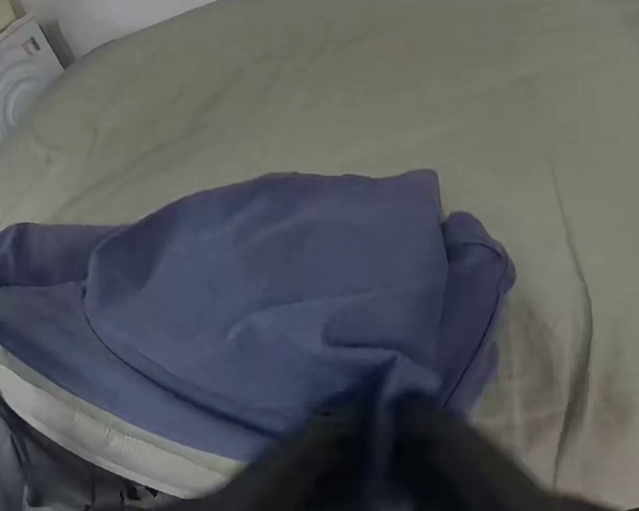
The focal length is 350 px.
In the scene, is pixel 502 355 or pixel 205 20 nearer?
pixel 502 355

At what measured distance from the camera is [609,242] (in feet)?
0.53

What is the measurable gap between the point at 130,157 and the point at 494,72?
38.8cm

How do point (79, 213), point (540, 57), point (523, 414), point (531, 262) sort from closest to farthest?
point (523, 414), point (531, 262), point (540, 57), point (79, 213)

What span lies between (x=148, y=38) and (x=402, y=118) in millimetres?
951

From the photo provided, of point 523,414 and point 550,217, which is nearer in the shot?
point 523,414

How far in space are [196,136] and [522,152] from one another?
11.79 inches

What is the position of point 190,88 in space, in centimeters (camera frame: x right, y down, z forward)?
(-17.9, -21.7, 42.1)

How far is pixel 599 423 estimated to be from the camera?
0.12 m

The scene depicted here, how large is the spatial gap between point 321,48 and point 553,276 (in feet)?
1.21

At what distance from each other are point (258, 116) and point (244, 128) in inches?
0.76

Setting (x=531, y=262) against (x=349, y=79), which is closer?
(x=531, y=262)

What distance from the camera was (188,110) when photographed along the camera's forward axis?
1.245 feet

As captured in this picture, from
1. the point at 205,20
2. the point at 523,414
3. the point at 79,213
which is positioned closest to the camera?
the point at 523,414

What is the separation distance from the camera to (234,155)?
297mm

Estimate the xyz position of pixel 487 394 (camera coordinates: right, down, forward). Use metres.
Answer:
(0.078, 0.069, 0.148)

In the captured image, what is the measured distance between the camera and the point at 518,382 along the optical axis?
0.479ft

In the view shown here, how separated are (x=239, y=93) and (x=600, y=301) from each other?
0.39 m

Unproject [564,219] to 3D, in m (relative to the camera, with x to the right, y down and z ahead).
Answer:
(0.148, -0.021, 0.178)

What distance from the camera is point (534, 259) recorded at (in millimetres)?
173

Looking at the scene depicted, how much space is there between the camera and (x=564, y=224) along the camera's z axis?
6.94 inches

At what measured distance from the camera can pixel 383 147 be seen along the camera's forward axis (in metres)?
0.25

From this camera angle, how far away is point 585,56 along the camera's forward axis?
249mm
